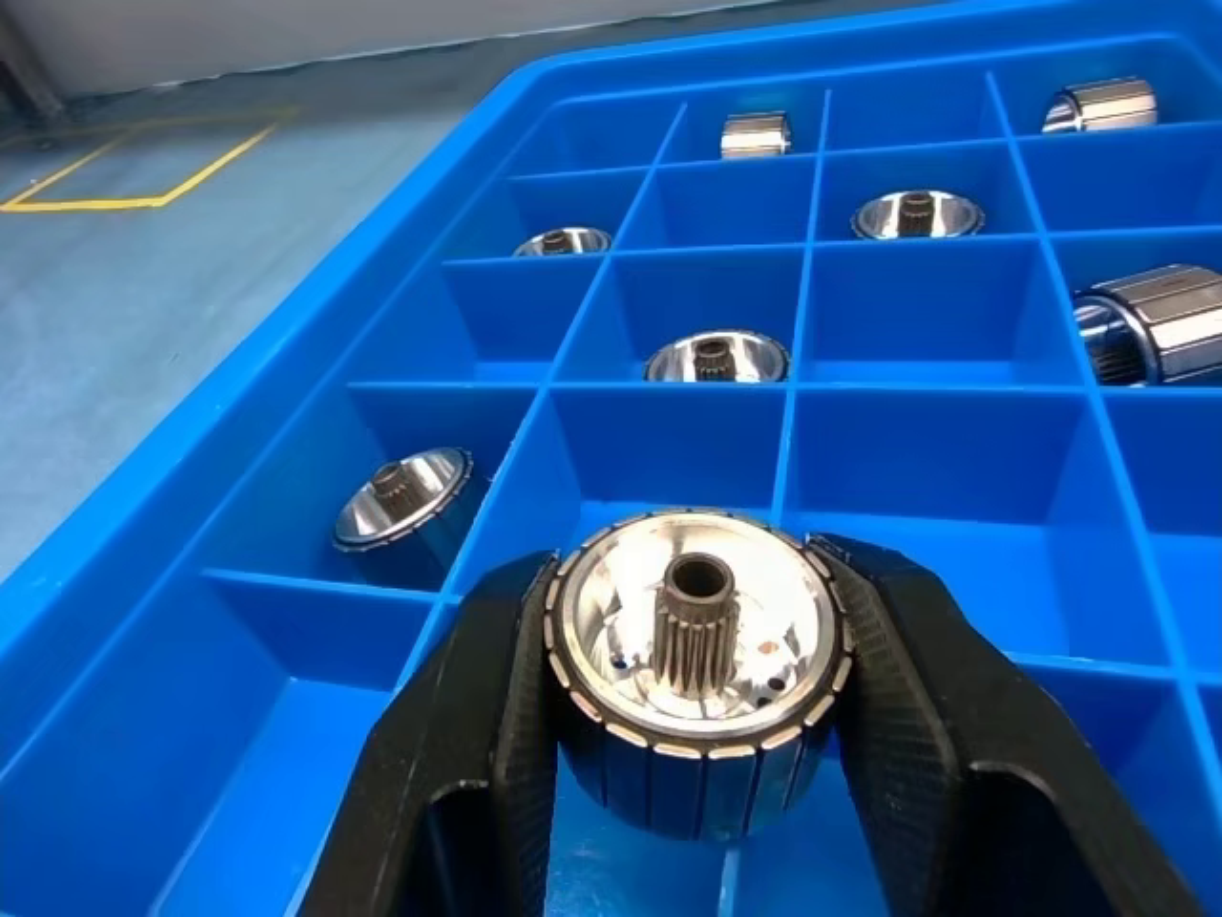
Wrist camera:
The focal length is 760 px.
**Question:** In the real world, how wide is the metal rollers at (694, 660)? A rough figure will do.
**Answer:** 3cm

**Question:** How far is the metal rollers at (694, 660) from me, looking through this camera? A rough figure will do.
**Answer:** 8cm

